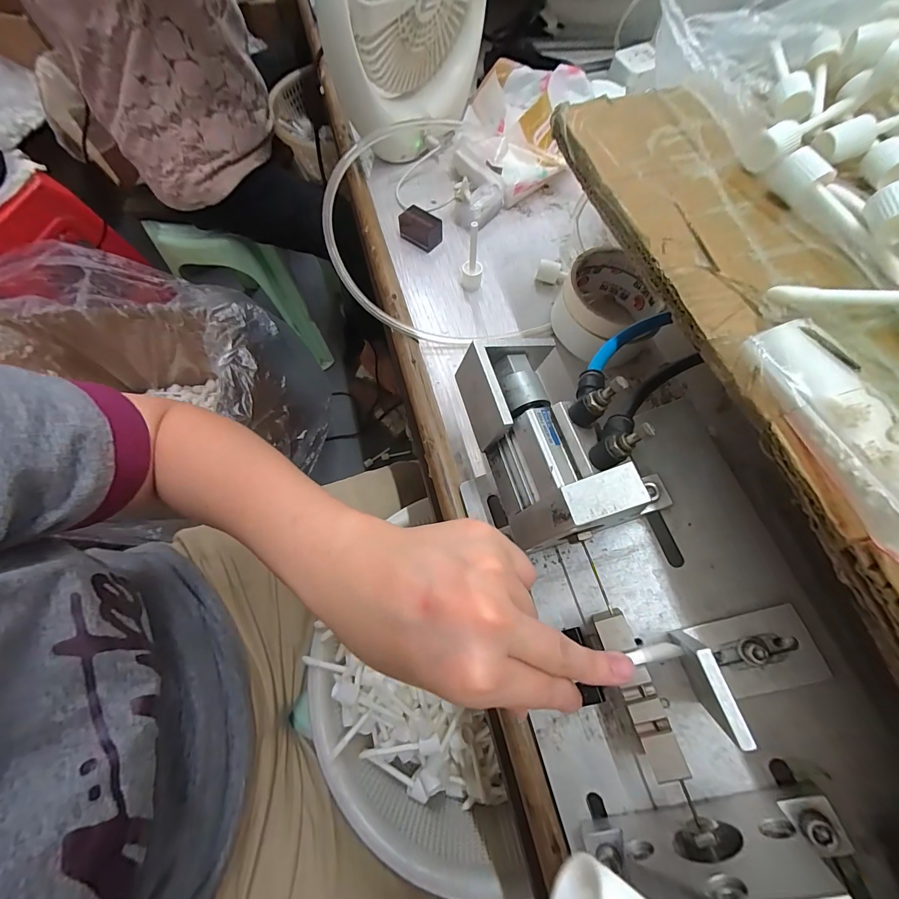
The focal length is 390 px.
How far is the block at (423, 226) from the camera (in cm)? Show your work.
Edges: (398, 215), (442, 241)
True size ≈ 5.1 cm
Size in the image = √((442 − 398)² + (241 − 215)²) = 51 px
Distance = focal length × true size / size in the image = 390 × 5.1 / 51 = 39.0 cm
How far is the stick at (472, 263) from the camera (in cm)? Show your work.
Edges: (474, 220), (471, 292)
True size ≈ 6.5 cm
Size in the image = √((474 − 471)² + (292 − 220)²) = 72 px
Distance = focal length × true size / size in the image = 390 × 6.5 / 72 = 35.2 cm
